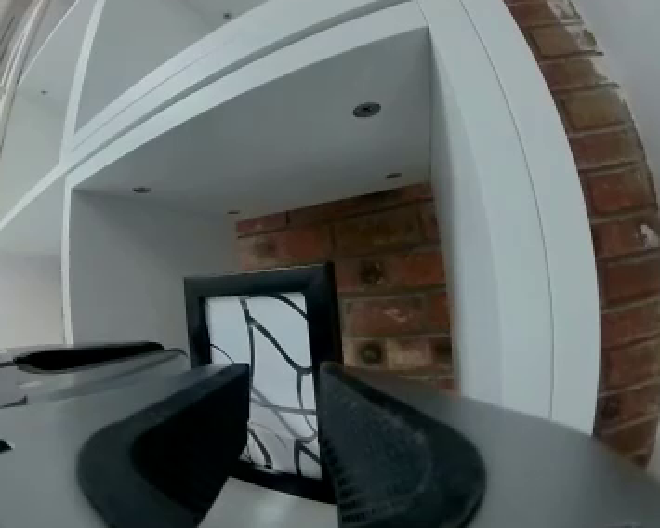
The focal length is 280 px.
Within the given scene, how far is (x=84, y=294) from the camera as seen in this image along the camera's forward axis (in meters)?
0.17

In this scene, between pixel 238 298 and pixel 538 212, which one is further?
pixel 238 298

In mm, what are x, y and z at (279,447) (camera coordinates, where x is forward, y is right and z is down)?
(170, -29, 121)

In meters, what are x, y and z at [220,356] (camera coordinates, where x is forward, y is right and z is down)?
(0.185, -0.074, 0.066)

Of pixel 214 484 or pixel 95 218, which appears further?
pixel 95 218

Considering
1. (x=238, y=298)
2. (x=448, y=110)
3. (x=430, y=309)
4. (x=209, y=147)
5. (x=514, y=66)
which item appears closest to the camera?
(x=514, y=66)

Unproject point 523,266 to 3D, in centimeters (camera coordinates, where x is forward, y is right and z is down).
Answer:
(7.5, 5.5, 0.2)

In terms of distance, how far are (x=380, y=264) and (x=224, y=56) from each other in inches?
12.94

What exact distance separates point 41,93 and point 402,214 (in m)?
0.74

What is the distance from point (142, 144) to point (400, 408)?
17.0 centimetres

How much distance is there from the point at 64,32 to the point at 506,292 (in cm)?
61.5

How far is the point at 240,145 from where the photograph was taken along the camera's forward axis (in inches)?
6.01

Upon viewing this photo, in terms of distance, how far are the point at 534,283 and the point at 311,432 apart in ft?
0.48

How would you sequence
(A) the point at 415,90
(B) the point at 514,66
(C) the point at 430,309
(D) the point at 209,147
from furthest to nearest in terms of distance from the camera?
(C) the point at 430,309 > (D) the point at 209,147 > (A) the point at 415,90 > (B) the point at 514,66

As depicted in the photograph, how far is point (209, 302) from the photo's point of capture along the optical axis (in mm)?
188

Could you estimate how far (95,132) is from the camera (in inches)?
5.65

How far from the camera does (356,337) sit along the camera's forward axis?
409 mm

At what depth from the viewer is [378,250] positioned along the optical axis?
0.40 metres

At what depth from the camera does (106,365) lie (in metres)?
0.11

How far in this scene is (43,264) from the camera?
554 millimetres

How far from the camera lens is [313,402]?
0.16m

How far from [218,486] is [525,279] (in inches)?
4.73
